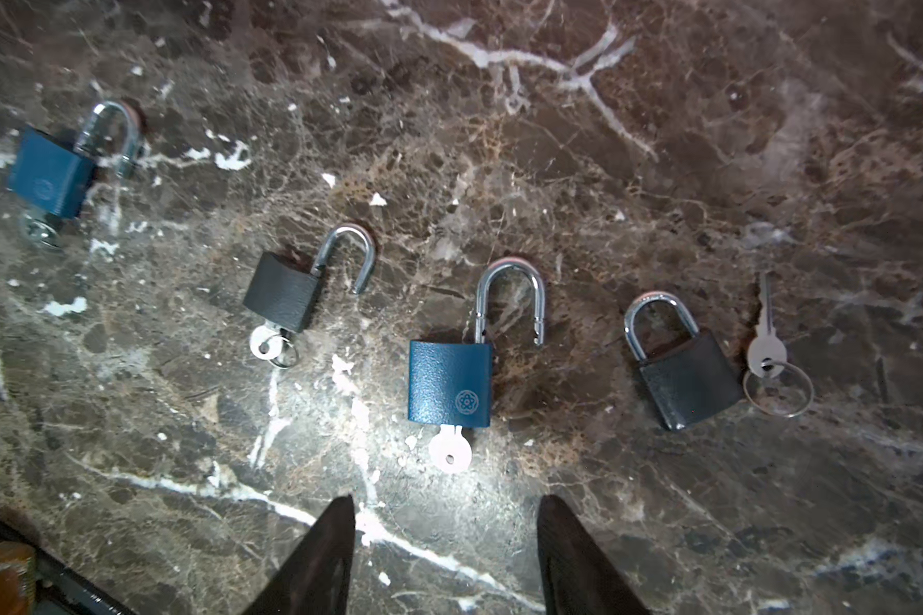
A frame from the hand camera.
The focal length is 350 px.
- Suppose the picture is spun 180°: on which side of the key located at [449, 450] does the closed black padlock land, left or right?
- Left.
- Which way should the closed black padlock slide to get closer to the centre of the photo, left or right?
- Left.
